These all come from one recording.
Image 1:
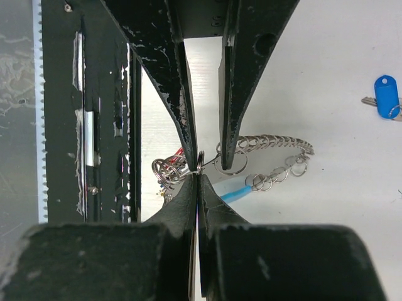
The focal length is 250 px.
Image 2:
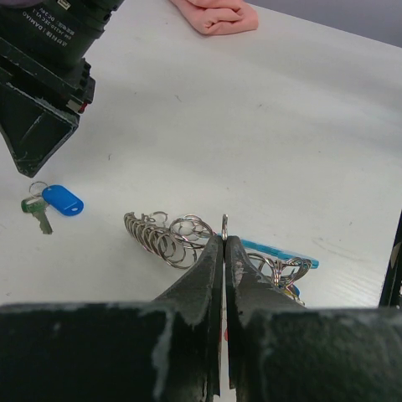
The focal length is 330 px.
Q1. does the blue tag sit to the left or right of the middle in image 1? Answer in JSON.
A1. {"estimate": "right"}

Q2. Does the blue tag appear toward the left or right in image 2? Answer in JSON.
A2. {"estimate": "left"}

